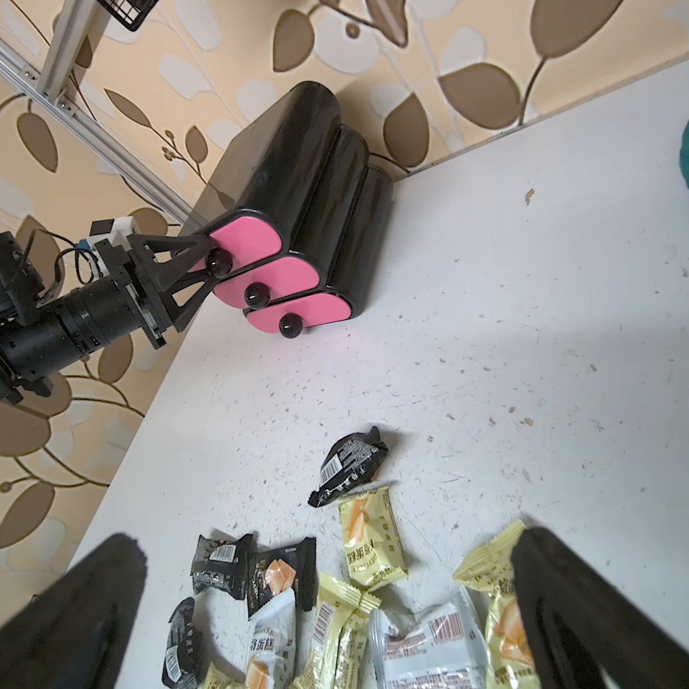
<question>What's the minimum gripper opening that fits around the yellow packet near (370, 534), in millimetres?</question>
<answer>44 millimetres.</answer>
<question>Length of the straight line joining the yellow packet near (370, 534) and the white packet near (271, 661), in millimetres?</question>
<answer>117 millimetres.</answer>
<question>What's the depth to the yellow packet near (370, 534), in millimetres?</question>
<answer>298 millimetres.</answer>
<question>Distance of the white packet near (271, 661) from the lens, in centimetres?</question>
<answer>29.4 centimetres.</answer>
